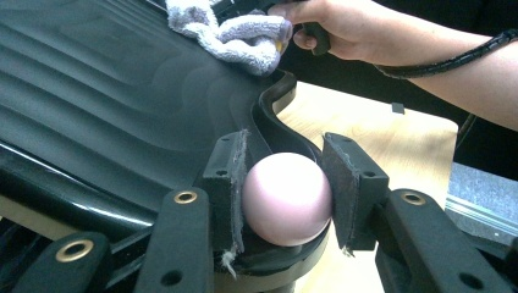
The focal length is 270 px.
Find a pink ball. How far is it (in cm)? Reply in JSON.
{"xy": [285, 198], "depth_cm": 8.6}
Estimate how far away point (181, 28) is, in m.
0.295
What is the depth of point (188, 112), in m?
0.214
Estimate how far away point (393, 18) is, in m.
0.273
